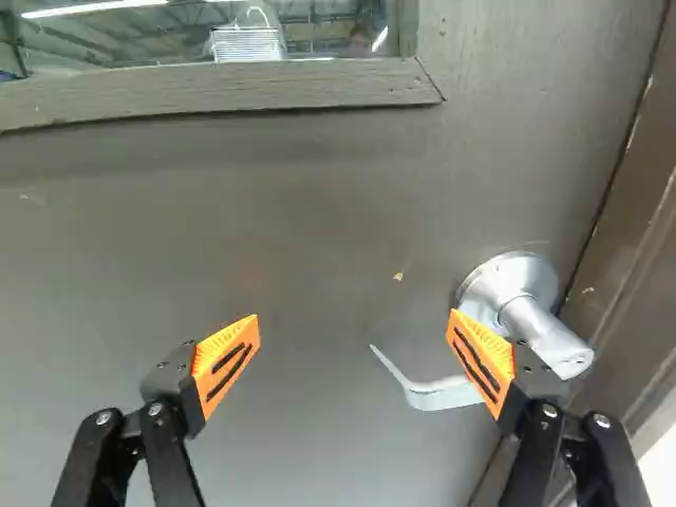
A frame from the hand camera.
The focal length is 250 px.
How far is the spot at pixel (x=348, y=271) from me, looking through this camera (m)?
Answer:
0.196 m.
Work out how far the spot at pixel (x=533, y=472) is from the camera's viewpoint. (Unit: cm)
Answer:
Roughly 8.2 cm.
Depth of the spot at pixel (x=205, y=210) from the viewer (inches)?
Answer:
Depth: 6.5 in.
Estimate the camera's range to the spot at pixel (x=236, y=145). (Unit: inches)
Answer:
The depth is 6.0 in.
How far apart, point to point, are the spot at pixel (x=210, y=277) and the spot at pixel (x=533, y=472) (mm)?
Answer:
Approximately 203 mm.
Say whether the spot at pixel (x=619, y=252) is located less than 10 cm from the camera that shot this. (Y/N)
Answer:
N.
